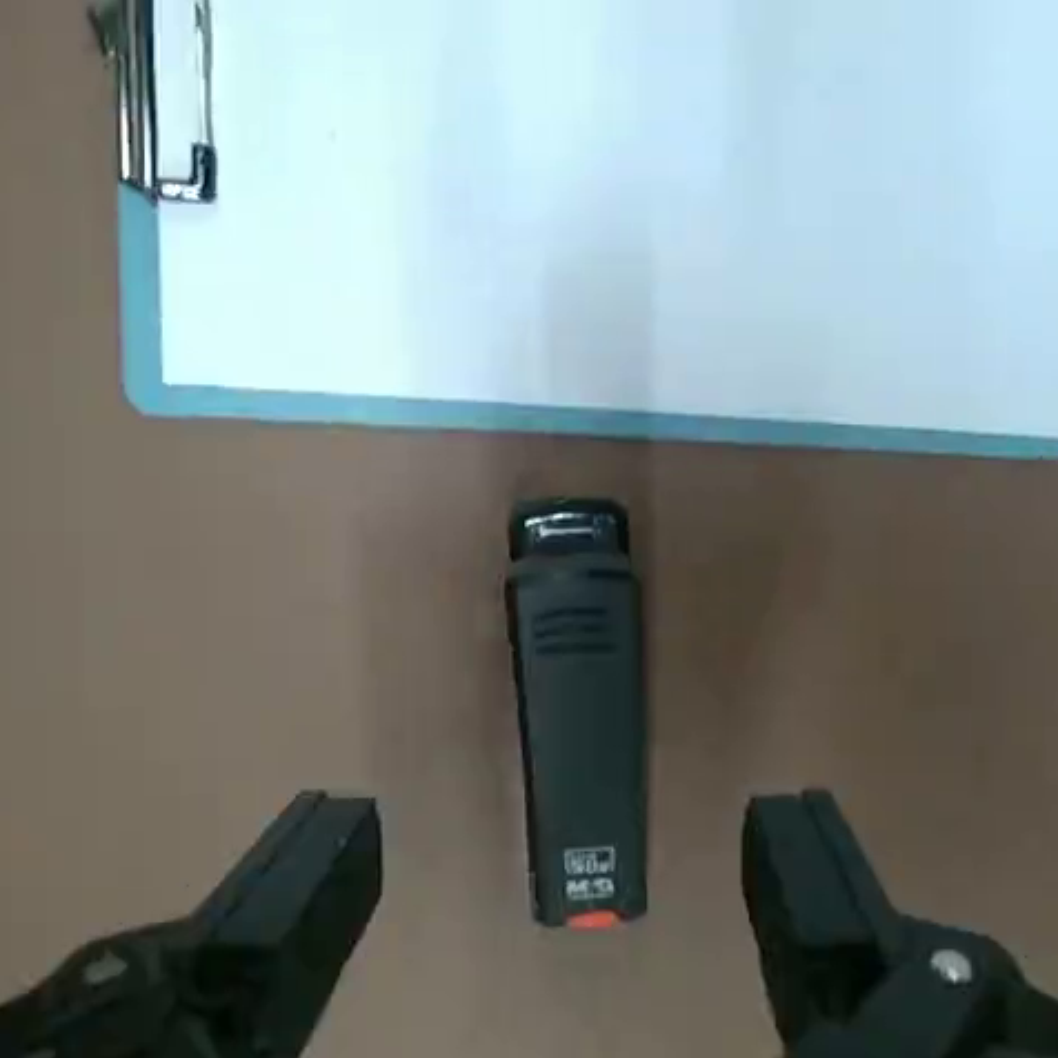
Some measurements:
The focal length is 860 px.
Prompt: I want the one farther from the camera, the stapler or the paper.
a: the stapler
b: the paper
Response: b

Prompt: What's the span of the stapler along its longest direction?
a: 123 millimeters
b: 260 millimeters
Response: a

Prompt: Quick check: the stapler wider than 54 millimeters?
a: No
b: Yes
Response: a

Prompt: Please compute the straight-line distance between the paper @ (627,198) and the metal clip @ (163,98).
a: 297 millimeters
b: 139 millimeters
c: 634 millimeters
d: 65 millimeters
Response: b

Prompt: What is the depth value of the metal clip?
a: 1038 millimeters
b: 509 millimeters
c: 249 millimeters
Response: c

